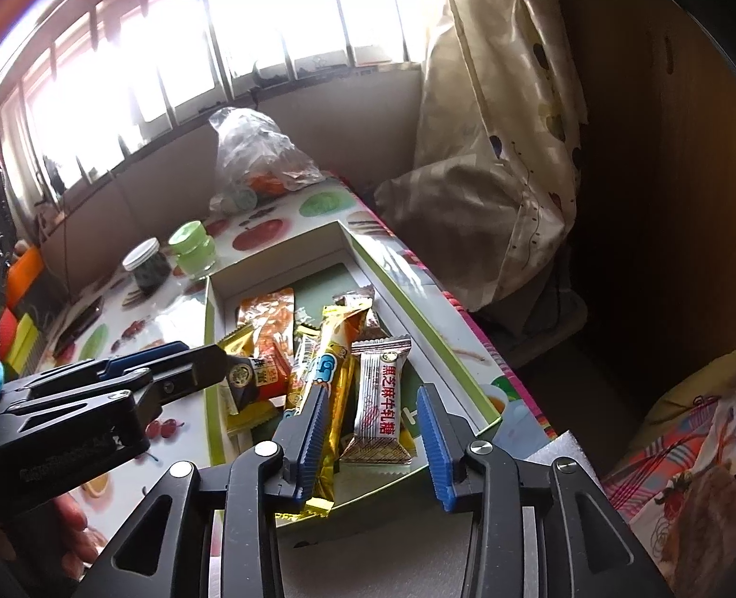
Q: From where this photo was taken, how far away is the long gold bar located at (333, 353), in cm?
A: 15.9
Q: The spot at (535, 333) to the long gold bar located at (333, 353), how far, in cm?
A: 56.0
Q: Looking at this photo, is the spot at (428, 266) or the spot at (544, 474) farther from where the picture was taken?
A: spot at (428, 266)
Q: The spot at (357, 242) — depth, in cm?
A: 25.5
Q: How much distance separates the camera from the spot at (553, 98), in cm?
A: 34.4
